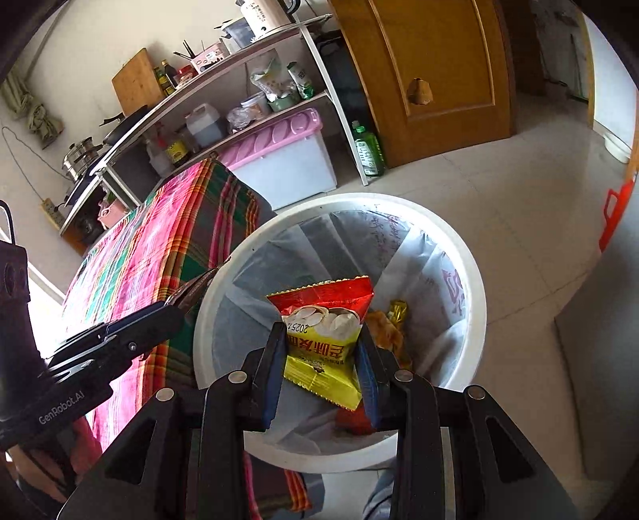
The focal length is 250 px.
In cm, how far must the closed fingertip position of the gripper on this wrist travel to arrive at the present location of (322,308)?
2.6

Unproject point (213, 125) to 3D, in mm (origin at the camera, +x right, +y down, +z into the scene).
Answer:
(-507, -699, 968)

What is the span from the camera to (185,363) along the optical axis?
7.02 inches

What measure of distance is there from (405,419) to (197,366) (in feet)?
0.596

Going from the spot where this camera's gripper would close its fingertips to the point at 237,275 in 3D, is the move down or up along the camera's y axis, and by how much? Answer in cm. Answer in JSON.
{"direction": "up", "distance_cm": 3.0}

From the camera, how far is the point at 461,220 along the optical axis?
737 mm

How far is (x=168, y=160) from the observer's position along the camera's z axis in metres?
1.059

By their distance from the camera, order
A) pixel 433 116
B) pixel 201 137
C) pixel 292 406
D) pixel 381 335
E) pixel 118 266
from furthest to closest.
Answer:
pixel 201 137 → pixel 433 116 → pixel 118 266 → pixel 381 335 → pixel 292 406

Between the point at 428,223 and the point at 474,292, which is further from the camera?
the point at 428,223

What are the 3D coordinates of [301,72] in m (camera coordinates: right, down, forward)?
(-0.073, -0.889, 0.851)

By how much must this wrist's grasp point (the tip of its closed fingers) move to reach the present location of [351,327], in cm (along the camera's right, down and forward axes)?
(1.3, -1.2, -2.7)

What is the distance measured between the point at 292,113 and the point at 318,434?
1227mm

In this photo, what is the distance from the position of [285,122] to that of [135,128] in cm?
67.4

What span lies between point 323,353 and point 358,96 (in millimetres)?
1053

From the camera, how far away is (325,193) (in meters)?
1.082

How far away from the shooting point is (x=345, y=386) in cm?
10.9

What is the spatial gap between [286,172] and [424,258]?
88.5 cm

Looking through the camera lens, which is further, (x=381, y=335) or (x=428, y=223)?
(x=381, y=335)

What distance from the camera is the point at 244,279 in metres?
0.259

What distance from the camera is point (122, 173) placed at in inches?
33.14

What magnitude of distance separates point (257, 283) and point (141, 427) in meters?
0.228

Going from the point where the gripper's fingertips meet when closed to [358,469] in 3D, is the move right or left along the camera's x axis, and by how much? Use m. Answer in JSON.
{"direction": "right", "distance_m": 0.022}

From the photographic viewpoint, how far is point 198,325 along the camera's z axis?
0.690 feet

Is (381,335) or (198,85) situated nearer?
(381,335)

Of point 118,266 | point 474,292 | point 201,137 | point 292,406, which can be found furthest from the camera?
point 201,137

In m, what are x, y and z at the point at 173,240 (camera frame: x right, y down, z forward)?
(-0.170, -0.034, 0.254)

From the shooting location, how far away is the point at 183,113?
96.1 cm
